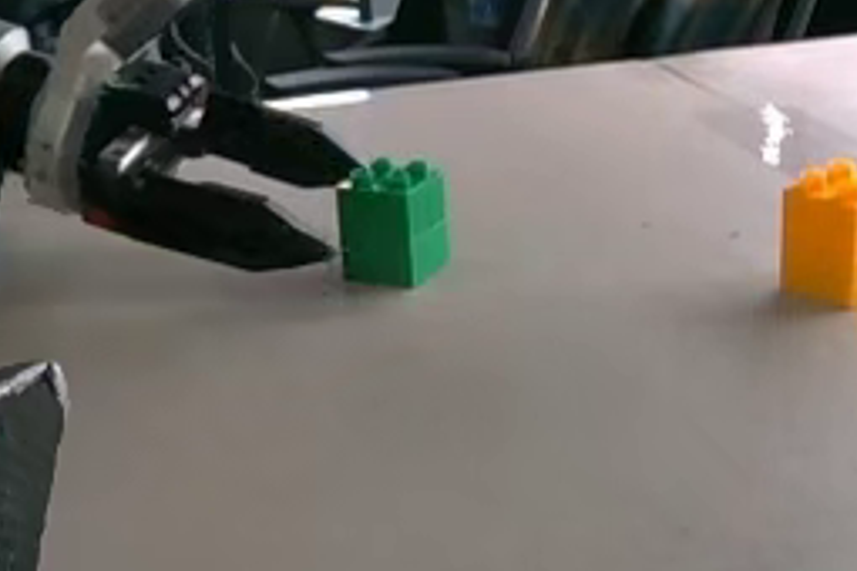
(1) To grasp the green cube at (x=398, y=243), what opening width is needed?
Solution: ~3.8 cm
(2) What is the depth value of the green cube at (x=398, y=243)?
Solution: ~47.8 cm
